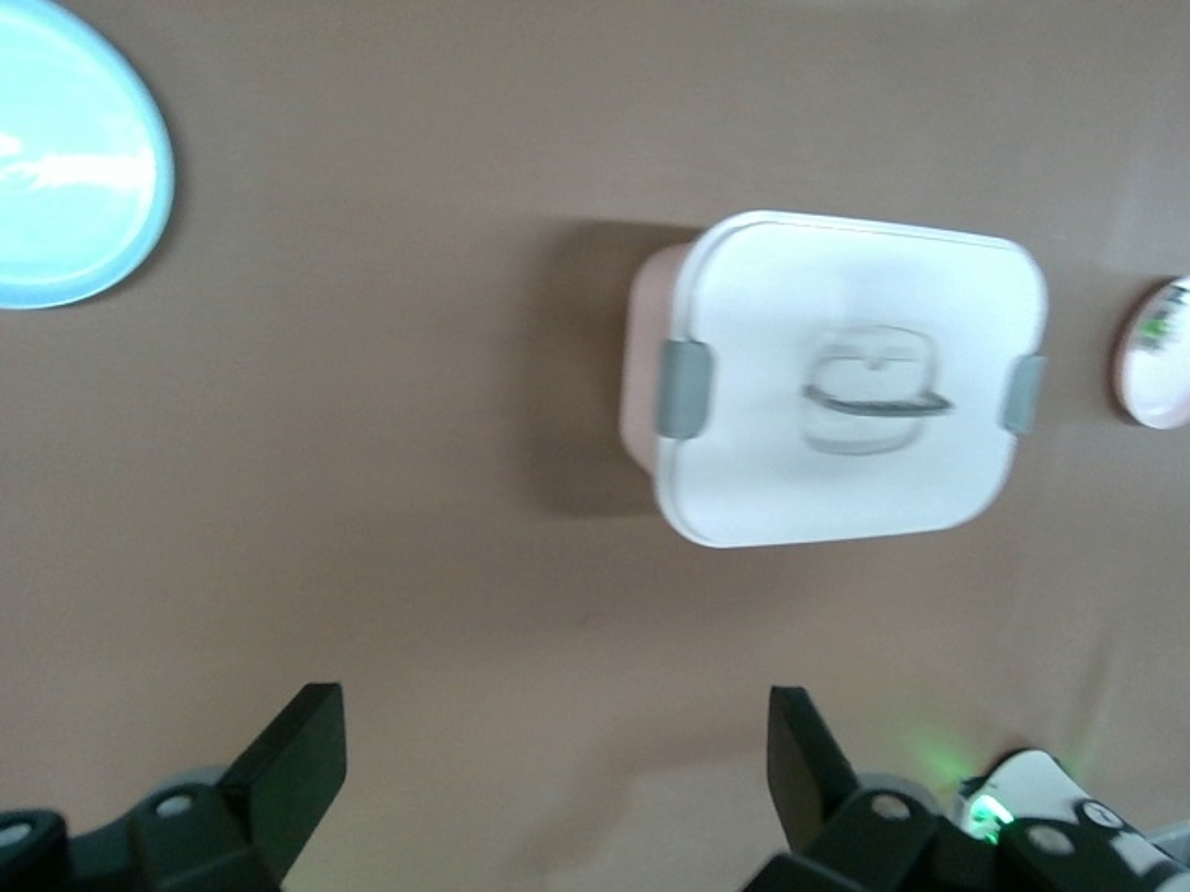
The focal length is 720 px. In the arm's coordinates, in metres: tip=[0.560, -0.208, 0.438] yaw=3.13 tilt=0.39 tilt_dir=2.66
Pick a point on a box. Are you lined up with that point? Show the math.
Box: pixel (837, 380)
Going straight down, the gripper lands at: (390, 400)
Offset right in the picture ≈ 0.303 m
Offset up in the picture ≈ 0.017 m
Picture right, in the arm's axes = (cos(yaw), sin(yaw)) = (cos(3.13), sin(3.13)) = (-1.000, 0.012)
Picture up, in the arm's axes = (-sin(yaw), cos(yaw)) = (-0.012, -1.000)
Move = offset right × picture right + offset up × picture up = 0.303 × (-1.000, 0.012) + 0.017 × (-0.012, -1.000) = (-0.303, -0.013) m
New position = tip + move = (0.560, -0.208) + (-0.303, -0.013) = (0.257, -0.221) m
Distance to move = √((-0.303)² + (-0.013)²) = 0.303 m
Lined up (within 0.02 m)? 0.303 ≥ 0.02, so no
